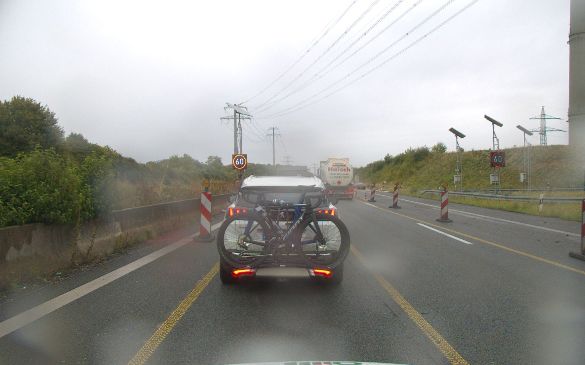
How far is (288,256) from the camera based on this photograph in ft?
20.5

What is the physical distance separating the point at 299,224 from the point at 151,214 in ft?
26.6

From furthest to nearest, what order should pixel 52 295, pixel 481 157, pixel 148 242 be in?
pixel 481 157 → pixel 148 242 → pixel 52 295

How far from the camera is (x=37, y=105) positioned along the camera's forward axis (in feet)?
215

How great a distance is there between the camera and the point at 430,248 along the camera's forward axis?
11414 mm

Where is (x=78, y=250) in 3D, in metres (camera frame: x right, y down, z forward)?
(-3.85, 1.19, 8.67)

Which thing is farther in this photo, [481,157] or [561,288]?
[481,157]

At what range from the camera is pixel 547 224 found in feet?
58.9

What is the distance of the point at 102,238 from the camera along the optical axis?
991 cm

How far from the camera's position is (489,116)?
122 ft

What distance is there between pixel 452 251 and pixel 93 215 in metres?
7.43

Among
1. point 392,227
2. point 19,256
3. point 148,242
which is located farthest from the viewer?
point 392,227

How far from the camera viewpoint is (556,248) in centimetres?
1145

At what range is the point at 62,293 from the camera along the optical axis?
669 cm

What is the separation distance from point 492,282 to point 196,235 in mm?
8116

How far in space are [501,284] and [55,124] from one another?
71.6 metres

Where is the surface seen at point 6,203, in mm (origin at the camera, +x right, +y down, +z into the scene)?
(-4481, 354, 7583)

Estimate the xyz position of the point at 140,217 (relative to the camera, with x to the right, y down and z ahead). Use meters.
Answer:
(-3.88, 0.90, 12.23)

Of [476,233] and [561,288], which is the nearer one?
[561,288]

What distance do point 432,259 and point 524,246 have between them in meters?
3.42

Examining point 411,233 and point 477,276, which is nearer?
point 477,276

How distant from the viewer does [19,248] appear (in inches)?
276

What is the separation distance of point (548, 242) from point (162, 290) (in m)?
10.1
